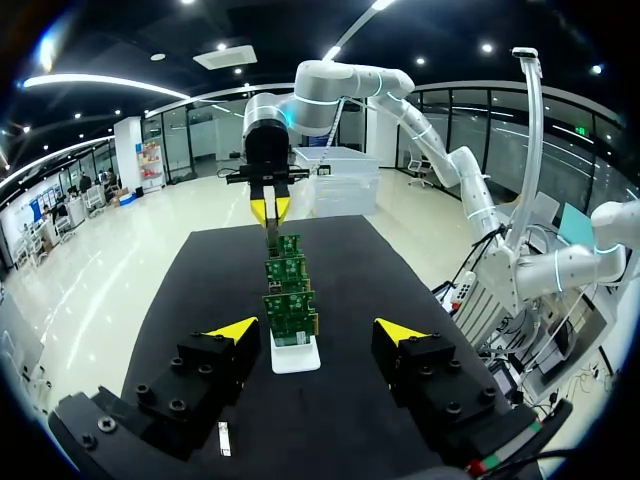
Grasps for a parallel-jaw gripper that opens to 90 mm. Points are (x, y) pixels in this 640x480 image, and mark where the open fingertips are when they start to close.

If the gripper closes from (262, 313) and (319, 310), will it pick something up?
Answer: Yes

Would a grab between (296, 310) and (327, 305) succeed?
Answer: No

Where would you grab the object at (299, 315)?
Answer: [[259, 313], [321, 306]]

